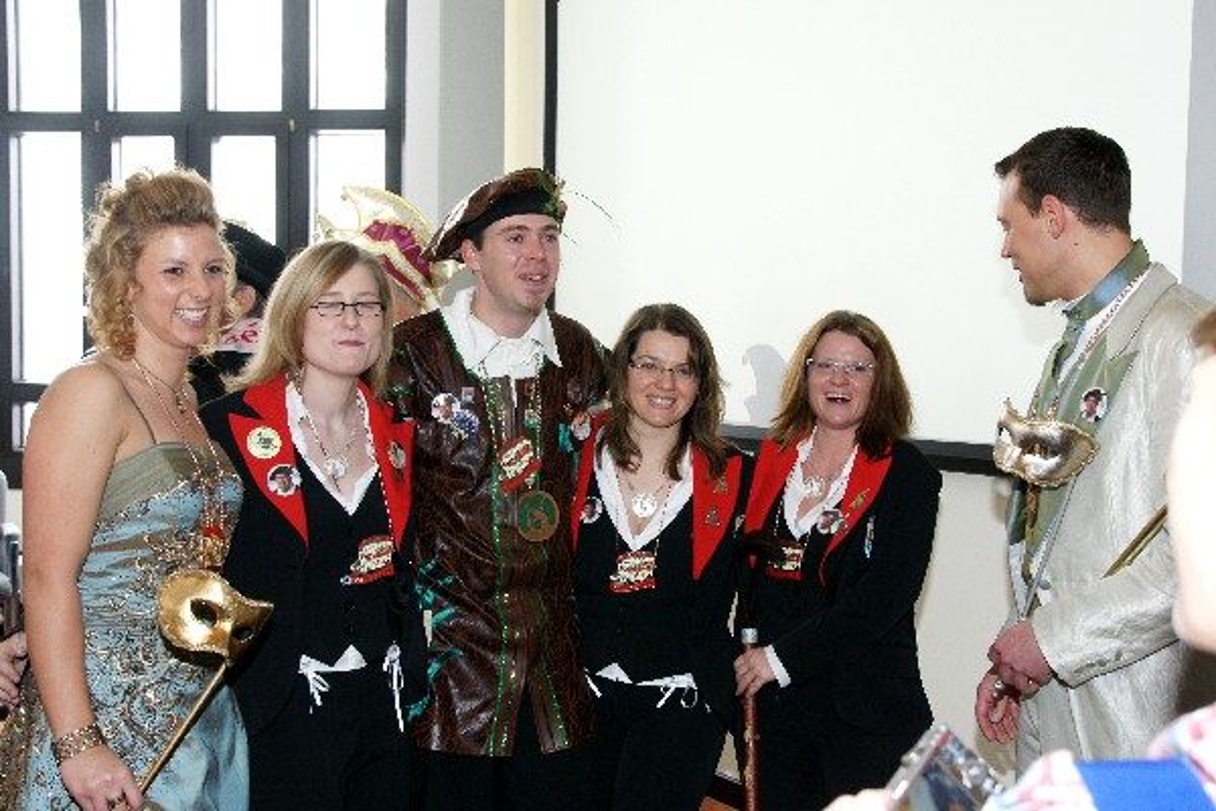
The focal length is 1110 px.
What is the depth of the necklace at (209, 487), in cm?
161.0
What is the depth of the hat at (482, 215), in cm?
193.0
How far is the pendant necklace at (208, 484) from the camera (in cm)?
161.0
